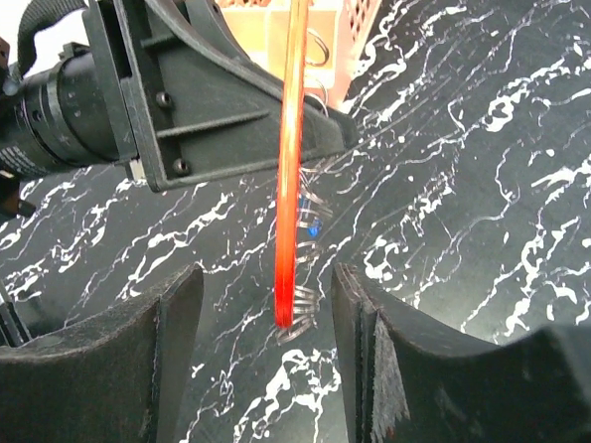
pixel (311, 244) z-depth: 15.6 inches.
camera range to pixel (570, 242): 12.9 inches.
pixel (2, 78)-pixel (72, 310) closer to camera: Pixel (2, 78).
